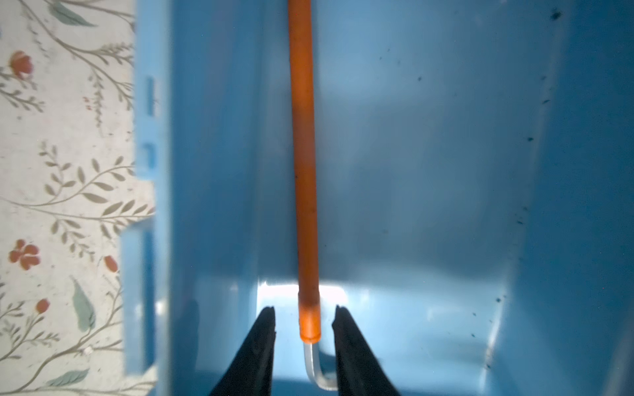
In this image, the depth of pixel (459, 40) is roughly 4.1 inches.
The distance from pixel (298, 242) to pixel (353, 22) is 4.1 inches.
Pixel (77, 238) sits 4.8 inches from the camera.
